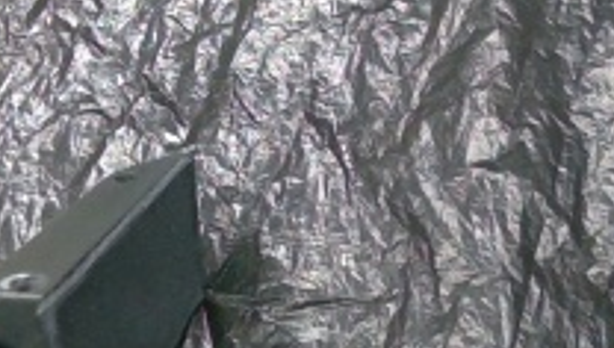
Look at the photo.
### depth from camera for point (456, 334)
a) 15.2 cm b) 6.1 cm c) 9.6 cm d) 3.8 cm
c)

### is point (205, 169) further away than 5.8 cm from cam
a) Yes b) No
a)

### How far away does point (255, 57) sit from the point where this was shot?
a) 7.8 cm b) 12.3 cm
b)

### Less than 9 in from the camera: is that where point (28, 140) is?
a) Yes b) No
a)

